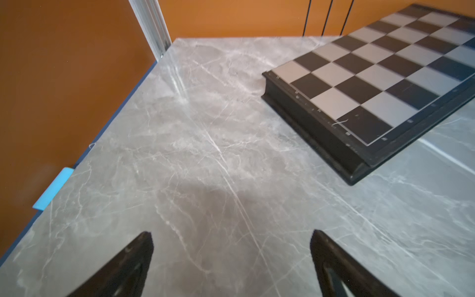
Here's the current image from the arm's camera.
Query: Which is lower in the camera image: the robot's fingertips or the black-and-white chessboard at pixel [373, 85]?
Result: In the camera image, the robot's fingertips appear lower than the black-and-white chessboard at pixel [373, 85].
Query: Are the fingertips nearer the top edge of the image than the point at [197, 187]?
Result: No.
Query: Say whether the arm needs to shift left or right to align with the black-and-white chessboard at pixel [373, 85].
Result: right
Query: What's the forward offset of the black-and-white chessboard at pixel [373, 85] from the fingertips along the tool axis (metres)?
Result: 0.136 m more.
